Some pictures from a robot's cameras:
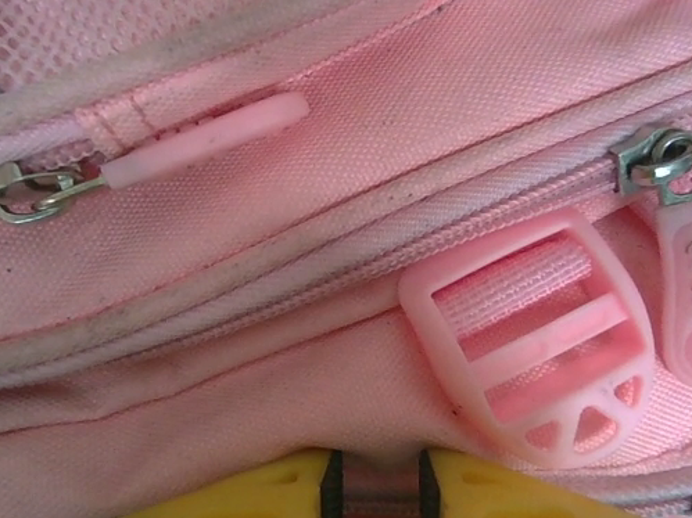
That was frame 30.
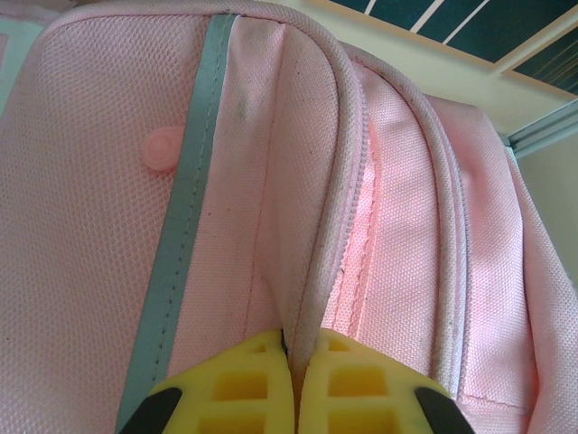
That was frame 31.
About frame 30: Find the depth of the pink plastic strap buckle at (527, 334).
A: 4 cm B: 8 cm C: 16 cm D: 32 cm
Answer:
B: 8 cm
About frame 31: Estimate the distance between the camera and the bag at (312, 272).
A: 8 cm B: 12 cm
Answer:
A: 8 cm
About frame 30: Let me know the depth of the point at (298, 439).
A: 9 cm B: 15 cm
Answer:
A: 9 cm
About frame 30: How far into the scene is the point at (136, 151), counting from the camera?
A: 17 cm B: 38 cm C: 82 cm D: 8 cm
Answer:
D: 8 cm
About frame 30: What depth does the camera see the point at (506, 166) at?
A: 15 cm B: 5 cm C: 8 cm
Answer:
C: 8 cm
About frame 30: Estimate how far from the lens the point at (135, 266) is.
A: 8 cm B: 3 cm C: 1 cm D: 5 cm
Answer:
A: 8 cm
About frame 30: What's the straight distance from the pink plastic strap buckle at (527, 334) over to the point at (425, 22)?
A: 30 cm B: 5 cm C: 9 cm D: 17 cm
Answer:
B: 5 cm
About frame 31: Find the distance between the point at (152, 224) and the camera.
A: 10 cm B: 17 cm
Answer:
A: 10 cm
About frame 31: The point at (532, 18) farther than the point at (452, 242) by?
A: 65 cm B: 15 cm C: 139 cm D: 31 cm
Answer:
D: 31 cm
